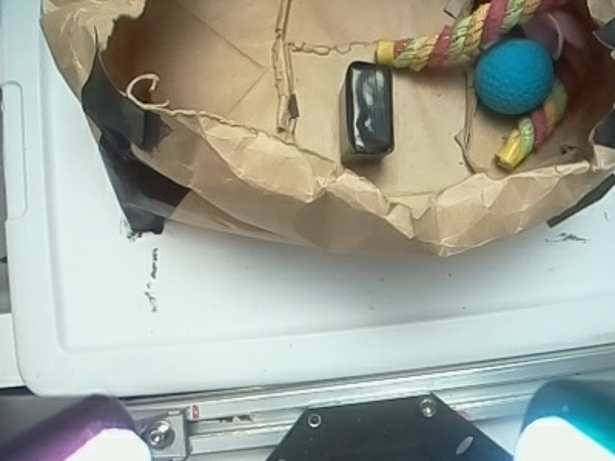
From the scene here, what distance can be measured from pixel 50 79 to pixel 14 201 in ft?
0.25

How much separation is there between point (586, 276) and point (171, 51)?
0.27 m

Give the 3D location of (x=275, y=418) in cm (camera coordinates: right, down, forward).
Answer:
(-1.8, 10.4, 27.8)

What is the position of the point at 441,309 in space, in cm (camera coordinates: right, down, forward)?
(7.5, 4.4, 28.2)

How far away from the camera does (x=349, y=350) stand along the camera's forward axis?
0.28m

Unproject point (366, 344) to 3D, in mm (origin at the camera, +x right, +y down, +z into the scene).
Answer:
(32, 63, 281)

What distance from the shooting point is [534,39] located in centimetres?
25.0

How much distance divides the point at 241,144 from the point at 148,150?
39 mm

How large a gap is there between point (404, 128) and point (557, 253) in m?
0.11

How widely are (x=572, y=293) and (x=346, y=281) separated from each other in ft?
0.42

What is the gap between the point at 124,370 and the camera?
0.28 m

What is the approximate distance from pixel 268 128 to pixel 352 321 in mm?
118

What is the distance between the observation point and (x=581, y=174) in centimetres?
18.2

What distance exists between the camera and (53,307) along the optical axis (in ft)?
0.94

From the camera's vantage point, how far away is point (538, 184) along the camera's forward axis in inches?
7.18

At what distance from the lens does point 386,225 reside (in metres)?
0.18

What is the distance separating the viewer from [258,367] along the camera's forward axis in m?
0.28

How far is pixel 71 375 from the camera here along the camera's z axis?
0.929 ft
